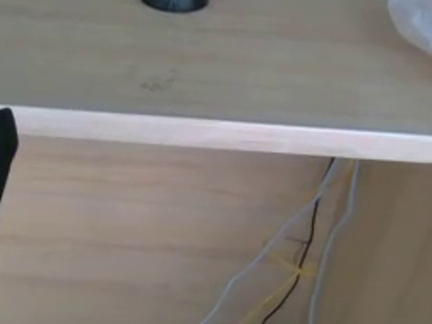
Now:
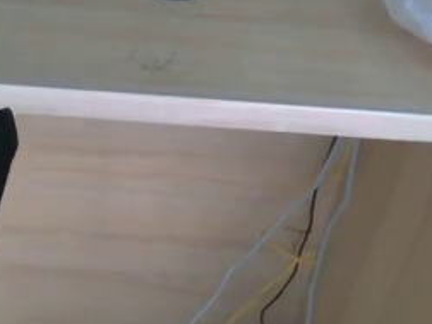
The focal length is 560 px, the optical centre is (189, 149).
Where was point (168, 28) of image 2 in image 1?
[169, 43]
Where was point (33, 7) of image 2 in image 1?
[30, 21]
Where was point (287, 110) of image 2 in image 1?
[292, 132]
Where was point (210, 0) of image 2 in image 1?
[211, 14]
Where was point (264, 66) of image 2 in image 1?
[268, 83]
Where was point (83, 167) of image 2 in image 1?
[82, 176]
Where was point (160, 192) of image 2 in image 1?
[160, 202]
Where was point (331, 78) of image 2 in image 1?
[337, 96]
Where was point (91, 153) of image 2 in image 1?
[90, 163]
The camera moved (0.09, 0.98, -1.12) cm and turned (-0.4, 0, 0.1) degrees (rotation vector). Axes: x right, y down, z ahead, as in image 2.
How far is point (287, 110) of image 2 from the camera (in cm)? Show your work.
In image 1: (292, 132)
Lens distortion: small
Corrected for the turn = (292, 132) rotated by (0.4, 0, -0.1) degrees = (292, 128)
Disparity in y = 128 − 110 = 18 px
Pixels from centre = 128 − 149 = -21 px
Depth = (focal length × move down − pixels from centre × move ahead) ÷ disparity = (560 × 0.98 − (-21) × (-1.12)) ÷ 18 = (548.8 − 23.52) ÷ 18 = 525.28 ÷ 18 = 29.2 cm
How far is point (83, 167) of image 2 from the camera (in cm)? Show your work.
In image 1: (82, 176)
Lens distortion: small
Corrected for the turn = (82, 176) rotated by (0.4, 0, -0.1) degrees = (82, 172)
Disparity in y = 172 − 167 = 5 px, too small to triangulate
Depth ≈ 94.4 cm
